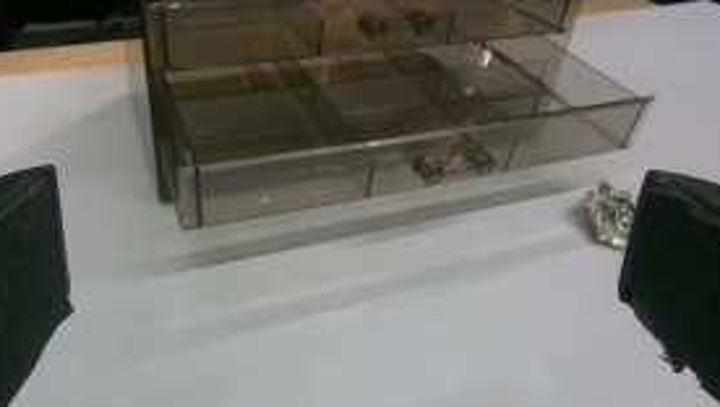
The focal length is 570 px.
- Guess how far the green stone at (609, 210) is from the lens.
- Approx. 0.302 m.
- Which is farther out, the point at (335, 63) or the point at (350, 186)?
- The point at (335, 63).
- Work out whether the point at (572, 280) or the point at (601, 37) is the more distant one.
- The point at (601, 37).
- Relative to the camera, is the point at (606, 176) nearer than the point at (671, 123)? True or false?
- True.
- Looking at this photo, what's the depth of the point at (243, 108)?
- Approx. 0.274 m.
